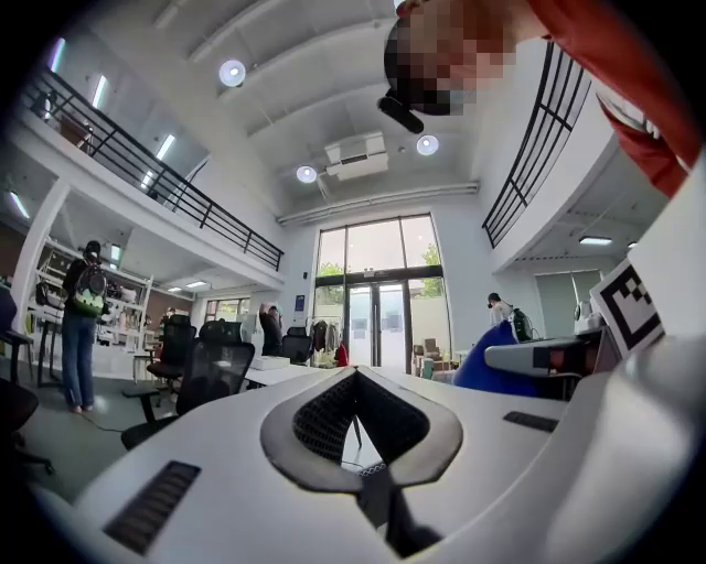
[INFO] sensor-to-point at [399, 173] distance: 4.50 meters
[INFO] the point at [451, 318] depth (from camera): 3.49 meters
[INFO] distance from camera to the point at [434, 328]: 3.84 meters
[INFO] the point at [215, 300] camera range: 5.89 meters
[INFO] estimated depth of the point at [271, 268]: 4.85 meters
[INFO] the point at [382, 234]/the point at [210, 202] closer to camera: the point at [210, 202]
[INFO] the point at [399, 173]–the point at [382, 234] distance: 2.04 meters
